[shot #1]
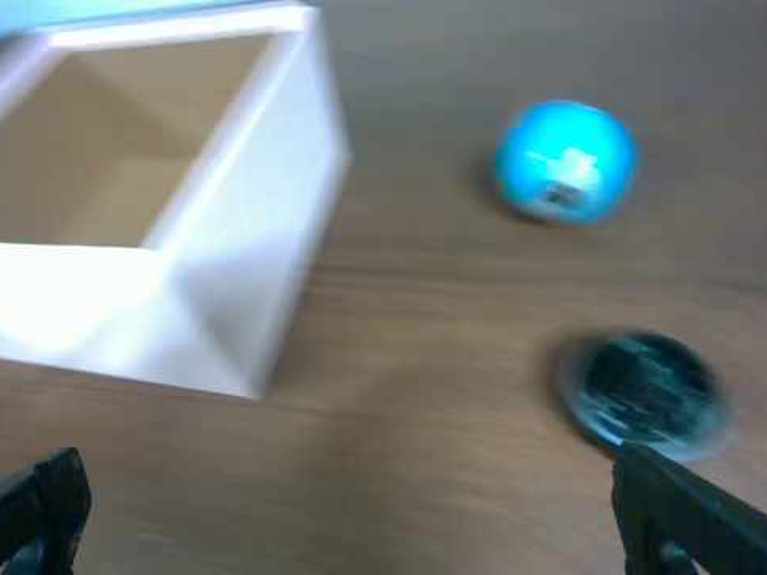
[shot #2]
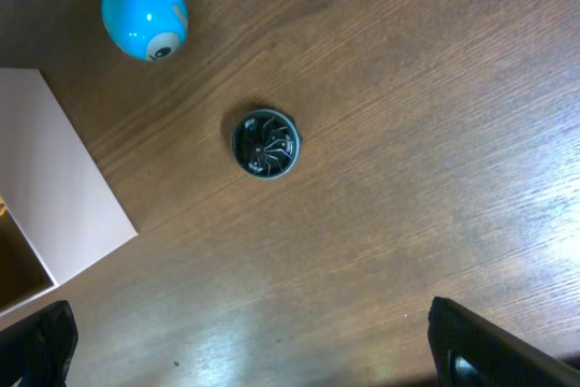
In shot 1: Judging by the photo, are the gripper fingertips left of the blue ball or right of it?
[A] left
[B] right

[A]

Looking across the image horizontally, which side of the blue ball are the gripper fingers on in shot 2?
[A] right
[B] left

[A]

